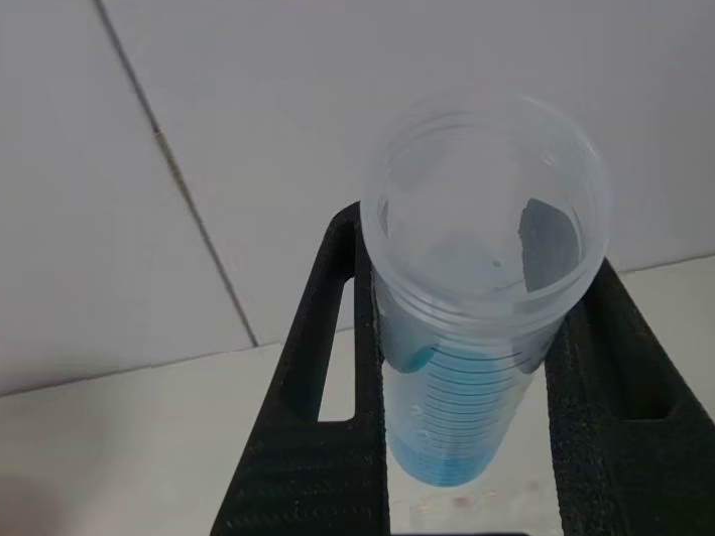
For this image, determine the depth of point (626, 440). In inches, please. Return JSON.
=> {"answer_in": 2.9}
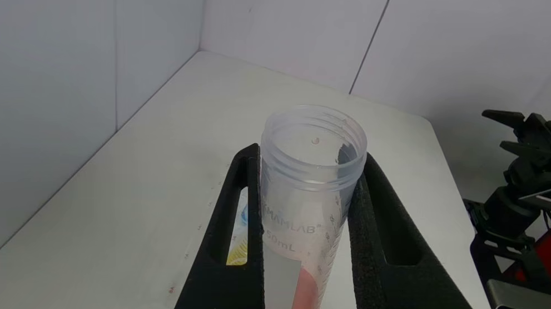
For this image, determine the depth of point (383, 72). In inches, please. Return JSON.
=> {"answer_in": 33.6}
